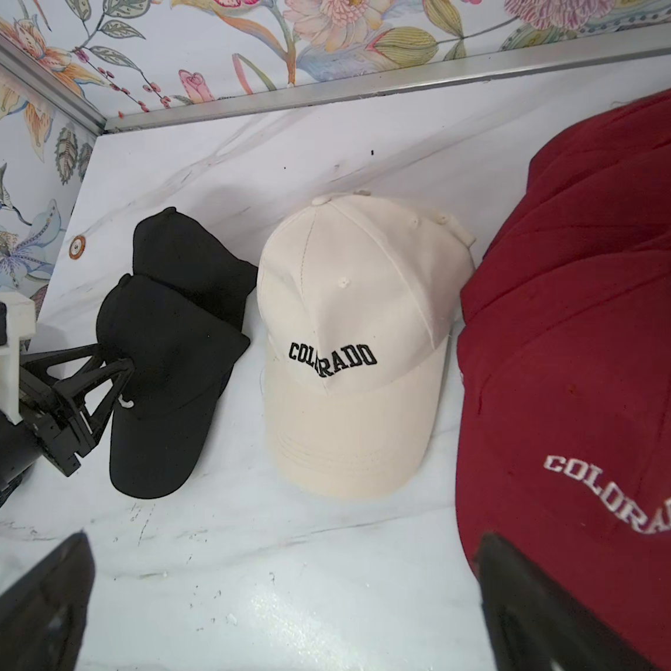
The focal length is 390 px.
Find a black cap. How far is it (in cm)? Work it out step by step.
Pixel: (185, 349)
Endpoints: (110, 473), (186, 299)
Size in pixels = sqrt((186 - 110)^2 + (473 - 299)^2) = 190 px
Actual size ≈ 20.9 cm
Distance from the camera = focal length * actual size / size in pixels = 390 * 20.9 / 190 = 42.9 cm
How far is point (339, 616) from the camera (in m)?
0.331
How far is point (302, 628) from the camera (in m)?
0.344
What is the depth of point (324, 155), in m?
0.441
